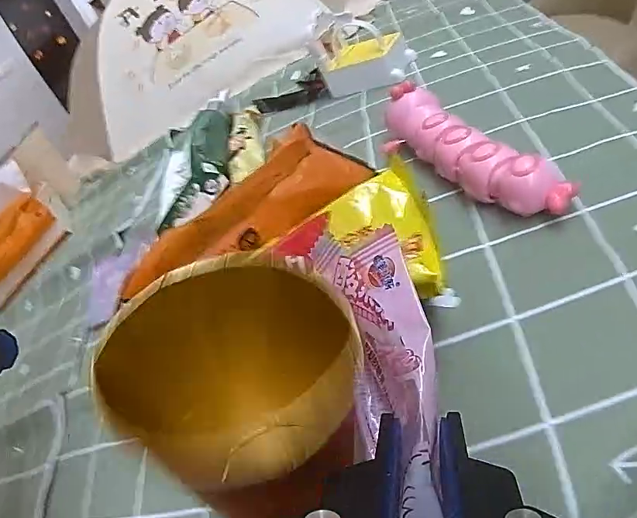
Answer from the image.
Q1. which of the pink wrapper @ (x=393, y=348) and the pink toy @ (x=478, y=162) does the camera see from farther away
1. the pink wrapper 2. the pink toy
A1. 2

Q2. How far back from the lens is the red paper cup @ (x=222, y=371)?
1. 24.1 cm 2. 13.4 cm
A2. 2

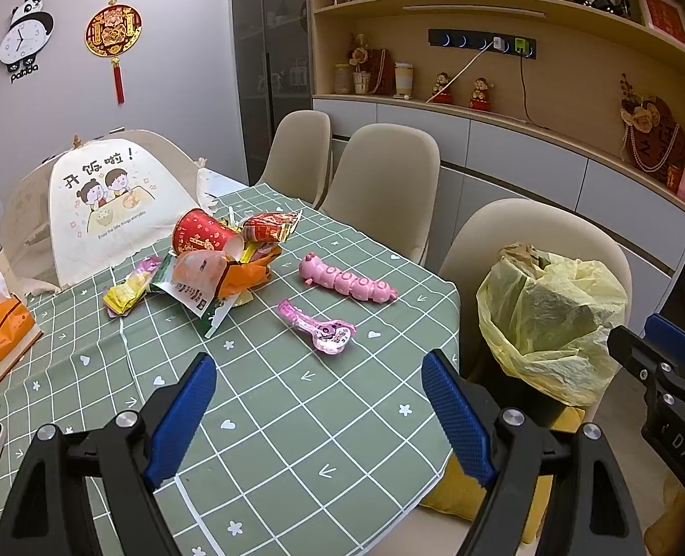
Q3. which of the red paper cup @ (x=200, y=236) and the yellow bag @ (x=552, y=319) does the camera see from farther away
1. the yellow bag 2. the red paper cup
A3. 2

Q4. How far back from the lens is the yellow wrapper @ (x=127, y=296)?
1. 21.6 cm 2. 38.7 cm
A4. 2

